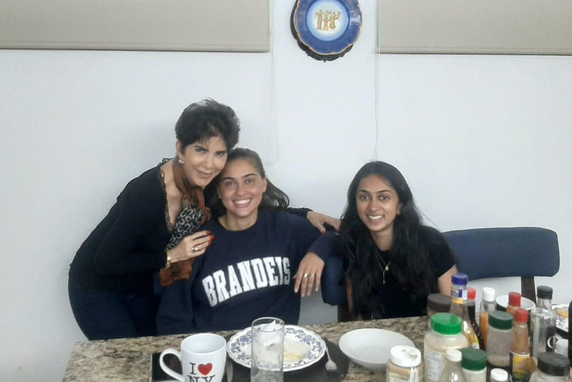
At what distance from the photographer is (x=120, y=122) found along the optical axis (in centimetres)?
145

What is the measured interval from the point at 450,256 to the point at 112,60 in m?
1.16

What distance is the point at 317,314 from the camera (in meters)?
1.63

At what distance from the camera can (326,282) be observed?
1.49 metres

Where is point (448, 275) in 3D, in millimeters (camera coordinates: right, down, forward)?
(486, 251, 1498)

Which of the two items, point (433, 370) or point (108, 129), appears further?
point (108, 129)

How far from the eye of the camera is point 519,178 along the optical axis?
1736 millimetres

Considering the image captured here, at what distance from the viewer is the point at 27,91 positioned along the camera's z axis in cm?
141

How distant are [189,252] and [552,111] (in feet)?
4.27

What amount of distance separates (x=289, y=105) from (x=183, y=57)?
345mm

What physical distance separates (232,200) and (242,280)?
23 centimetres

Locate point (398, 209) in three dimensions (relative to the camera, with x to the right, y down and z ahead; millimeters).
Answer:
(342, 57, 1521)

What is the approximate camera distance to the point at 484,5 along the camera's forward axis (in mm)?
1620

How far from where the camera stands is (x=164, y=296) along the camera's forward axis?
146 centimetres

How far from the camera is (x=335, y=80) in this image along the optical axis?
1558mm

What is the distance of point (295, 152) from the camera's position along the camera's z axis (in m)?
1.57

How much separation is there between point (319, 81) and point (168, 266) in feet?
2.35

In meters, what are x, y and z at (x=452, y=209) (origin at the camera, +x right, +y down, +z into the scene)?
(0.56, 0.06, 1.70)

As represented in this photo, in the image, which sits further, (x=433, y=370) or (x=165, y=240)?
(x=165, y=240)

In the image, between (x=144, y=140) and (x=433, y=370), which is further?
(x=144, y=140)

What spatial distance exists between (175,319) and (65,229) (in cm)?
42
